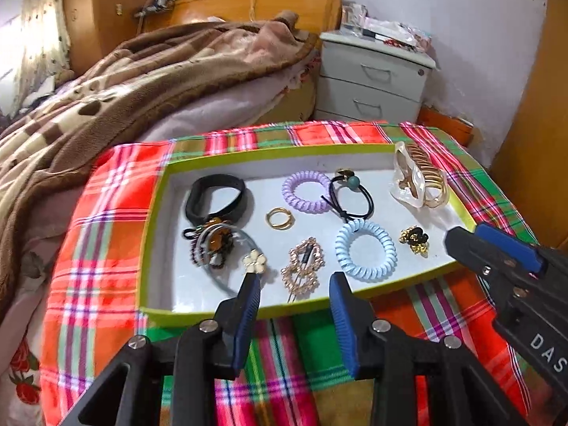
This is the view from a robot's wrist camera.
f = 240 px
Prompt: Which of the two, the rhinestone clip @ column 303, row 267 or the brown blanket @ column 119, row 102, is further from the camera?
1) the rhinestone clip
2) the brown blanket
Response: 2

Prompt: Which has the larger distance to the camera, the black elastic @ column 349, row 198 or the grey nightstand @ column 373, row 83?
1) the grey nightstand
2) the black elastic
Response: 1

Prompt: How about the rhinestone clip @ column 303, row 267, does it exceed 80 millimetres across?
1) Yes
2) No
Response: 2

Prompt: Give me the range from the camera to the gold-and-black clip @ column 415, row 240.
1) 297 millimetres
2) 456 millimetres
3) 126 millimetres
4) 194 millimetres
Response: 4

